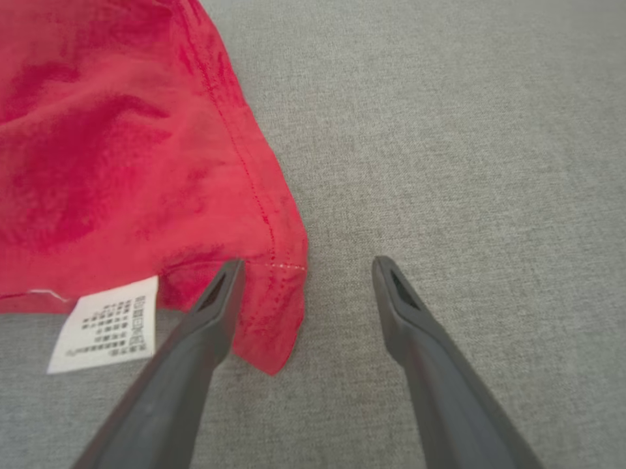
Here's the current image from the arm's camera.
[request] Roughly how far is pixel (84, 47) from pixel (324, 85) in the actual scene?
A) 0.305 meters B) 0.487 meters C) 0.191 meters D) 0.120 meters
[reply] D
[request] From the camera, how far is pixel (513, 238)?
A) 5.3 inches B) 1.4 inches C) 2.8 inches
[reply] A
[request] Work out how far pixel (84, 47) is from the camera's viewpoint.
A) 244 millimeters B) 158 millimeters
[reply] B
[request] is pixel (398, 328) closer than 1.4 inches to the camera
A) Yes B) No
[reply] B
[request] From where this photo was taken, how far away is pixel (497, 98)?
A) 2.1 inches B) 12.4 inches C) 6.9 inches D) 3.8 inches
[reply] C
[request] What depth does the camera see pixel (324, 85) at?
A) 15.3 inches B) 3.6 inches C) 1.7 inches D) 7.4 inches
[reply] D
